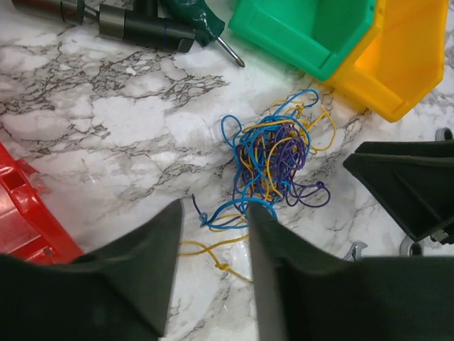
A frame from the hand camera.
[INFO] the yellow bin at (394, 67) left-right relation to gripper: right
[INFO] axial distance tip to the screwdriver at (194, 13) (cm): 17
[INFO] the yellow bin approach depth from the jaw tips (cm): 25
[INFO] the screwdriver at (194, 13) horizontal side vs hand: left
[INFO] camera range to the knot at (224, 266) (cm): 26
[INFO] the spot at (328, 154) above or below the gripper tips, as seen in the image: above
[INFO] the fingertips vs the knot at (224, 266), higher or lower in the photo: higher
